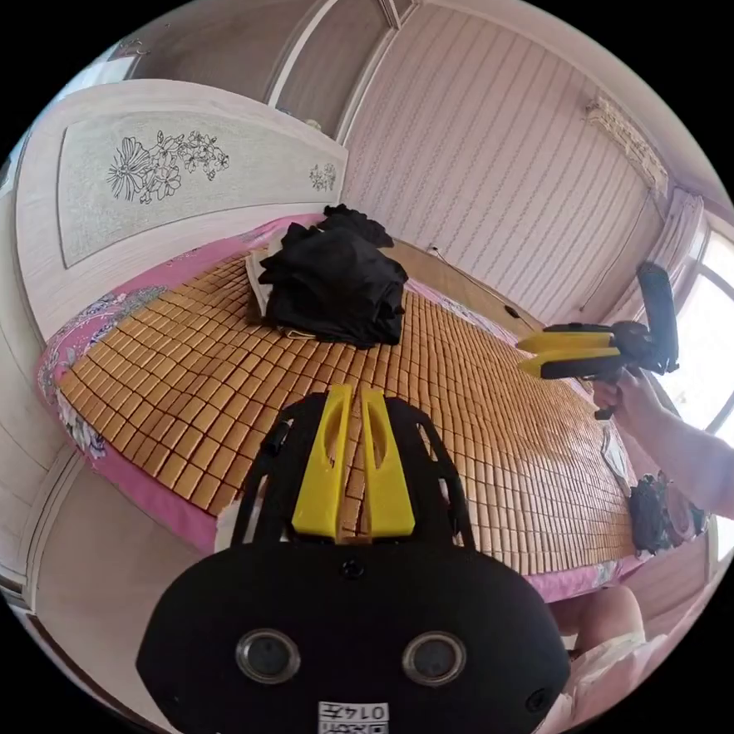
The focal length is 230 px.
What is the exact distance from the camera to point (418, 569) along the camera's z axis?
0.04m

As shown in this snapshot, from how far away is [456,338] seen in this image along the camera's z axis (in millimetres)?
744

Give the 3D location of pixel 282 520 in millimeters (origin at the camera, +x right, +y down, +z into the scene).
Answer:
(-25, 45, 56)

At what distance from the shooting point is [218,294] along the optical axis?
46.6 cm

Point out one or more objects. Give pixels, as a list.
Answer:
- wall (490, 169)
- pink floral sheet (84, 327)
- pale headboard (141, 177)

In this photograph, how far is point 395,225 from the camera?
5.702 feet

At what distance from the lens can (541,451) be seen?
0.49 m

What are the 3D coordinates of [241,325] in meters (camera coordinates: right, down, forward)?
(-0.249, -0.086, 0.423)

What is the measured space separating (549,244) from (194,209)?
7.727 feet

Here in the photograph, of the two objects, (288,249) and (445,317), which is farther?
(445,317)

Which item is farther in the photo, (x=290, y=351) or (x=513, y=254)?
(x=513, y=254)

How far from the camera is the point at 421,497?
0.07m

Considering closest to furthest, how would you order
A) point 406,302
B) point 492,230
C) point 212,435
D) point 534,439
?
point 212,435 → point 534,439 → point 406,302 → point 492,230

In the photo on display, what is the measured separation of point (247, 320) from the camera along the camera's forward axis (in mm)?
432

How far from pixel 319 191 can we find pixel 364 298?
135.6cm

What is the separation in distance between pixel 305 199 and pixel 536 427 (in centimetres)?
157.8

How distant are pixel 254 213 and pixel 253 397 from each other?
0.92 metres

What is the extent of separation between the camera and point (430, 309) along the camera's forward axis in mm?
831
